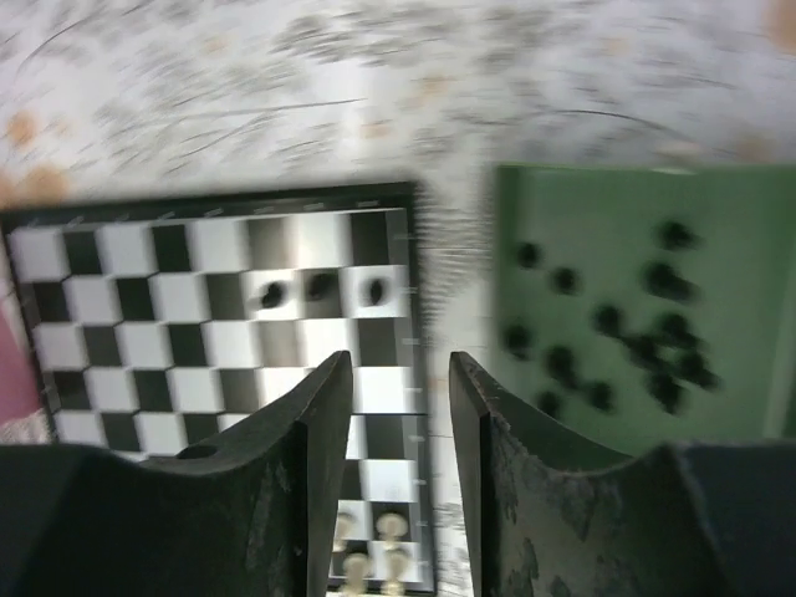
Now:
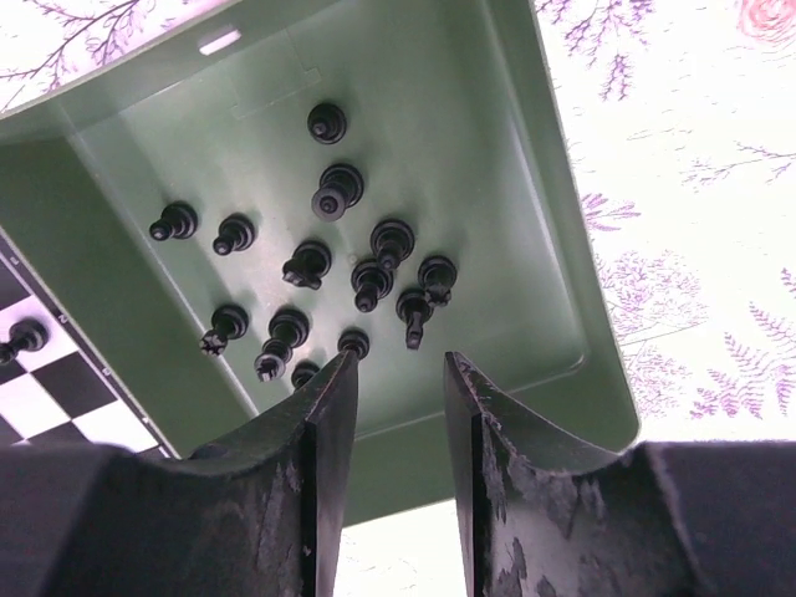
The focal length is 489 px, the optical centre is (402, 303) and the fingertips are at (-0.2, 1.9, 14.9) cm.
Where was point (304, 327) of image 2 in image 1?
[574, 365]
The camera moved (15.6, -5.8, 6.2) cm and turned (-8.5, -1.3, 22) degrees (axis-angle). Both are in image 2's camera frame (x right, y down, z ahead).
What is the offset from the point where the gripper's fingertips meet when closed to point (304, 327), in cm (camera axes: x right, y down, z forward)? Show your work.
Match in image 1: (574, 365)
Lens distortion: small
With the camera's turn undone = (574, 365) rotated by (8.5, 1.3, -22) degrees = (584, 222)
Parallax in x = 584 - 304 = 280 px
Pixels from centre = 584 - 402 = 182 px
Depth = (focal length × move right - pixels from centre × move ahead) / parallax = (489 × 15.6 - 182 × 6.2) / 280 = (7628.4 - 1128.4) / 280 = 6500 / 280 = 23.2 cm
Right of the camera = (x - centre x) × depth / focal length = (304 - 402) × 23.2 / 489 = -4.6 cm
Down from the camera = (y - centre y) × depth / focal length = (327 - 303) × 23.2 / 489 = 1.1 cm
Offset = (right, down, depth) - fingertips = (-4.6, 1.1, 23.2) - (-0.2, 1.9, 14.9) = (-4.4, -0.8, 8.3) cm
Between the fingers? no
